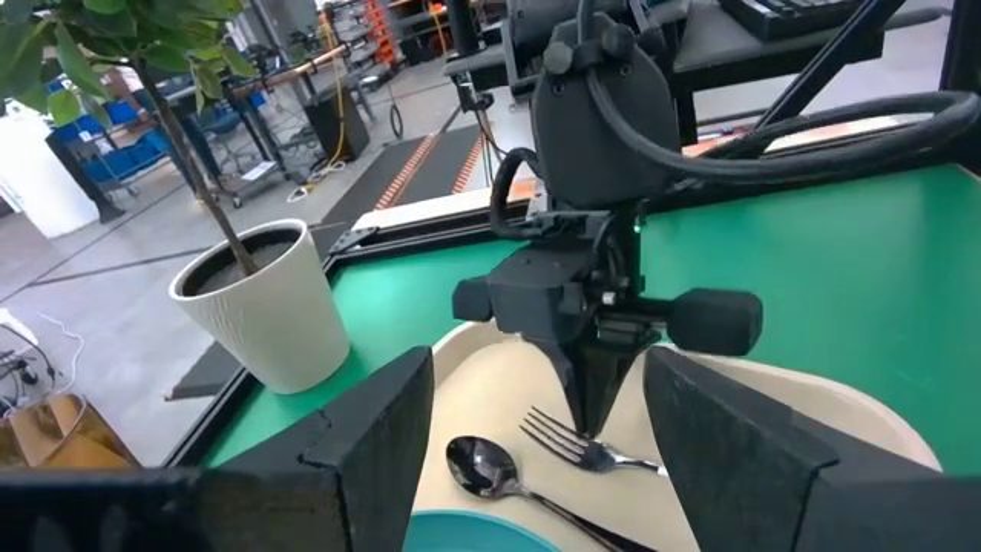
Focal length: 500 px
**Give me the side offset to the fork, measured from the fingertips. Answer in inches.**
The TCP must translate sideways to align with the fork, by 2.1 in to the right.

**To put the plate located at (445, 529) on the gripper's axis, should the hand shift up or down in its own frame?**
For pointing at the plate located at (445, 529), the required vertical shift in the end effector's frame is down.

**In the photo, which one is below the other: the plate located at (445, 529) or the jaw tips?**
The plate located at (445, 529) appears below the jaw tips in the photo.

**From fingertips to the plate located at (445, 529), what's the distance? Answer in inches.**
The straight-line distance between the gripper tips and the plate is 9.1 in.

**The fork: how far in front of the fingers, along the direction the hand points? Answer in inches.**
Counting only the direction the gripper points, the fork is ahead of the jaw tips by 7.4 in.

